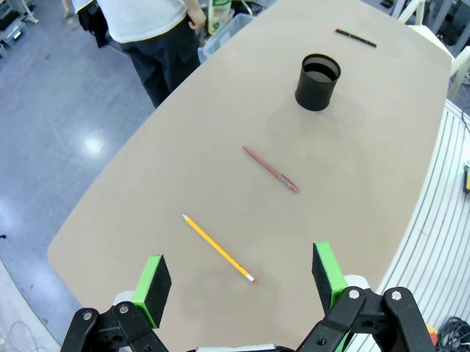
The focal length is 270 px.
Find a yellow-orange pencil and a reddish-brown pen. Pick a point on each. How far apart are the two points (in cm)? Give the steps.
Yellow-orange pencil: at (218, 248), depth ≈ 47.0 cm
Reddish-brown pen: at (272, 168), depth ≈ 52.0 cm
Difference across the image ≈ 17.9 cm
Depth difference = 52.0 − 47.0 = 5.0 cm
Total distance = √(difference across the image² + depth difference²) = √(17.9² + 5.0²) = 18.6 cm
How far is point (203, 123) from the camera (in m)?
0.565
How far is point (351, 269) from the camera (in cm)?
44.8
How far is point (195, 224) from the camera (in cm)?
48.7
